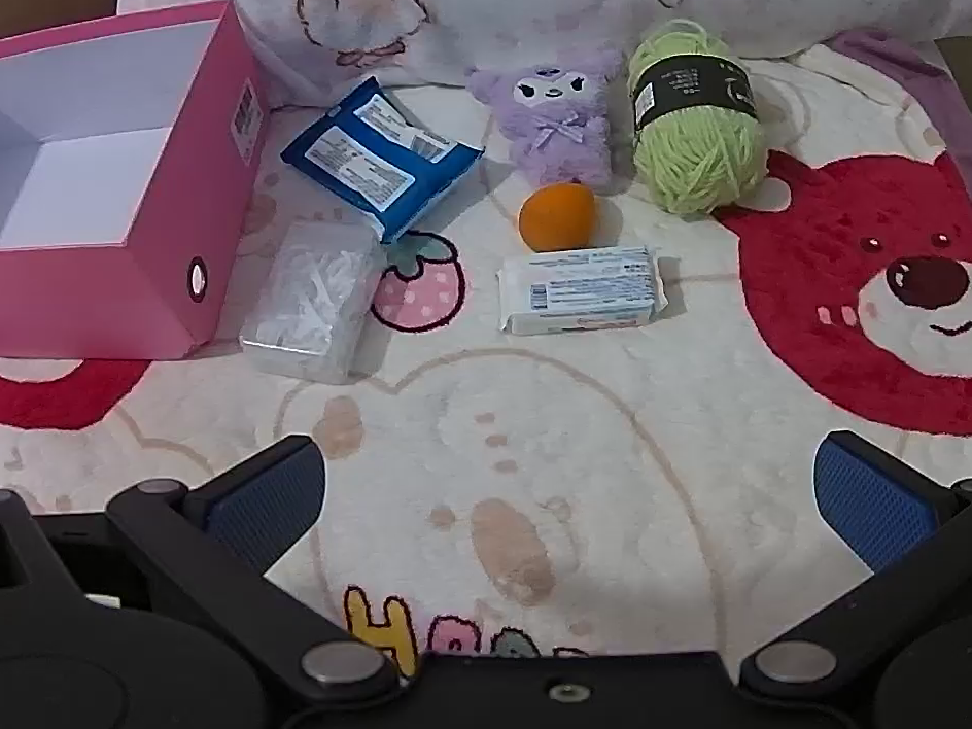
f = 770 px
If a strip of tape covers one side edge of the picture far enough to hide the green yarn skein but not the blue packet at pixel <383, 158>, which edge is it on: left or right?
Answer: right
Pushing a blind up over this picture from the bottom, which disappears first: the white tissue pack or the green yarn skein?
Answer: the white tissue pack
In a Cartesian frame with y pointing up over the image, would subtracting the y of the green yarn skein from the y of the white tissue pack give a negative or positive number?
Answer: negative
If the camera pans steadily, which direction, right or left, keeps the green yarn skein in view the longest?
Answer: right
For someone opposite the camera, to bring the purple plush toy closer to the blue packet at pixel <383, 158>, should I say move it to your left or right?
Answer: right
